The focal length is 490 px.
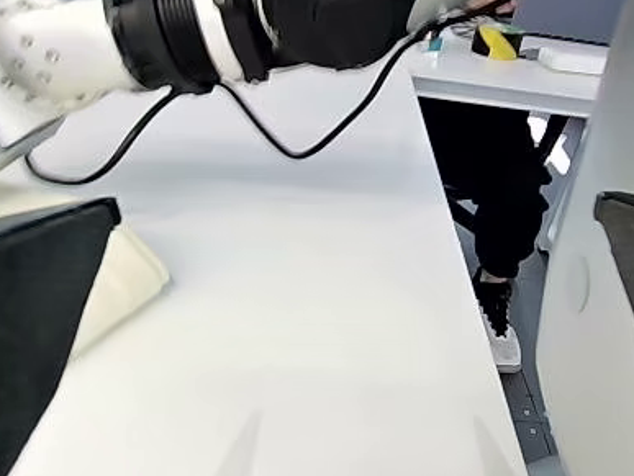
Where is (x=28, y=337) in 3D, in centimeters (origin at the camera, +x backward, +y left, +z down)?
(-8.1, 4.1, 1.4)

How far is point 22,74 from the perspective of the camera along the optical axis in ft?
0.936

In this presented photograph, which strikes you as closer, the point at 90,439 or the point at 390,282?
the point at 90,439

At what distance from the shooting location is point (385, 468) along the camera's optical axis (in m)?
0.209

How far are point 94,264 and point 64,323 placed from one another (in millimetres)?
12

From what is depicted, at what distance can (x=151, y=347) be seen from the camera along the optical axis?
0.260m

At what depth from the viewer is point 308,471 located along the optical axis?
208 millimetres

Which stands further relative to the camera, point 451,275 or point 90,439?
point 451,275

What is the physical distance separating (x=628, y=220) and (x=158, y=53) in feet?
0.848

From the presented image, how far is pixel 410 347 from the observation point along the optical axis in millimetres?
266

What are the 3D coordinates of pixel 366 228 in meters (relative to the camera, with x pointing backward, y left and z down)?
(-0.362, -0.036, -0.007)

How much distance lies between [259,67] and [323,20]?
0.175 ft

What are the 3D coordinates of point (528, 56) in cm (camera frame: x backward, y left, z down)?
(-96.6, -44.2, -38.2)

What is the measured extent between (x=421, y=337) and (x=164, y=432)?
13.1 centimetres

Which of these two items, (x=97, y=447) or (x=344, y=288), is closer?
(x=97, y=447)

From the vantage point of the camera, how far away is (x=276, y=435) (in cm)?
22.1

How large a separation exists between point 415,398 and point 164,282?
15.2 centimetres

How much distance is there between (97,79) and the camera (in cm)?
28.7

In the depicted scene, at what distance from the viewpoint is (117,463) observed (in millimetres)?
210

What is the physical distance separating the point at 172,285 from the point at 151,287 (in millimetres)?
11

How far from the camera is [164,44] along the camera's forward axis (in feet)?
0.894
